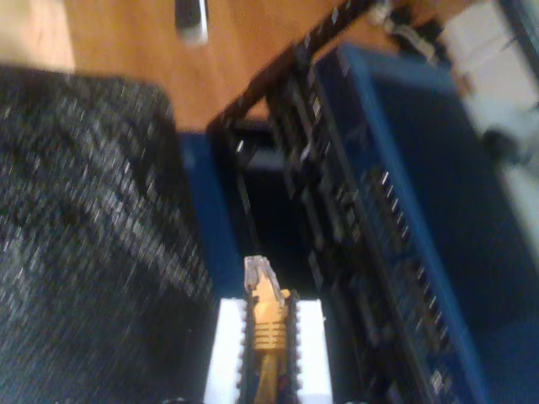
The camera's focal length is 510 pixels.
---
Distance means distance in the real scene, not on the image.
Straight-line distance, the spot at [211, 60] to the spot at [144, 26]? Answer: 28.6 centimetres or so.
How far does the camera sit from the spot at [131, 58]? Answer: Around 180.5 centimetres.
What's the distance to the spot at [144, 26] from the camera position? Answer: Depth: 189.7 centimetres.
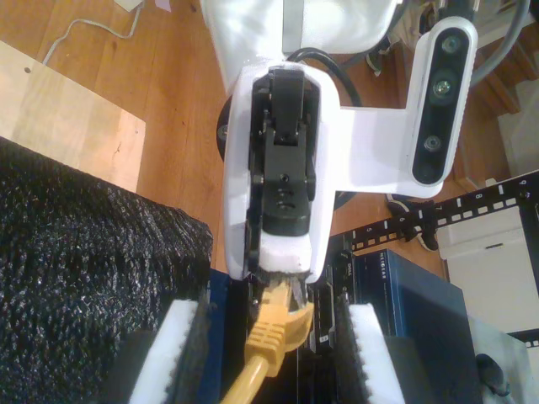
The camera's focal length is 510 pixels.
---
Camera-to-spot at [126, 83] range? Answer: Close to 191.3 centimetres.
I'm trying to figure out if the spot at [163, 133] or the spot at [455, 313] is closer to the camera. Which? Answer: The spot at [455, 313], it seems.
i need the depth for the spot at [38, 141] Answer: Estimated at 65.5 centimetres.
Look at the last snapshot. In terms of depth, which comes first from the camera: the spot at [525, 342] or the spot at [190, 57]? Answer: That would be the spot at [525, 342].
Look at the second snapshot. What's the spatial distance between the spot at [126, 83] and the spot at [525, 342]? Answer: It's about 154.1 centimetres.
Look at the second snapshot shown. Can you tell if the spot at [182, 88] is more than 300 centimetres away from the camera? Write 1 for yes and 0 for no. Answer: 0
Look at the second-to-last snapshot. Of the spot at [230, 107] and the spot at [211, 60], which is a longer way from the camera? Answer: It would be the spot at [211, 60].
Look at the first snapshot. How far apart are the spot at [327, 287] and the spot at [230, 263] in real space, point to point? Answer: I'd say 16.5 centimetres.
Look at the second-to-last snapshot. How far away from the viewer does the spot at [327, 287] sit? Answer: 57.3 centimetres or so.
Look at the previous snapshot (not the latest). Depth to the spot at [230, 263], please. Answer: 68.7 centimetres or so.
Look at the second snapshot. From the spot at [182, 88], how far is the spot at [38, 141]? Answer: About 153.5 centimetres apart.
